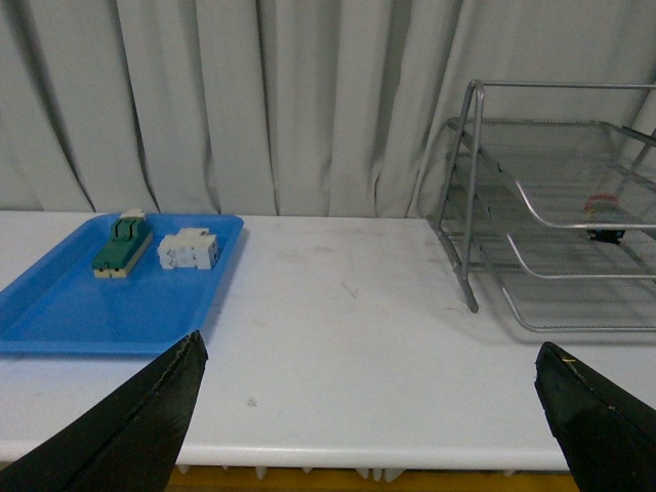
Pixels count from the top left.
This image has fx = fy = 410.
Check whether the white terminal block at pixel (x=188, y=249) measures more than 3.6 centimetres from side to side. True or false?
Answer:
true
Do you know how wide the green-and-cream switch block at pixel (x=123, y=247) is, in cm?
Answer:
5.3 centimetres
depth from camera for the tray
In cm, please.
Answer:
52.5 centimetres
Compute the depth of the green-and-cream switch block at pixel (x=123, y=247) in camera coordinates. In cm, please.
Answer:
59.8 centimetres
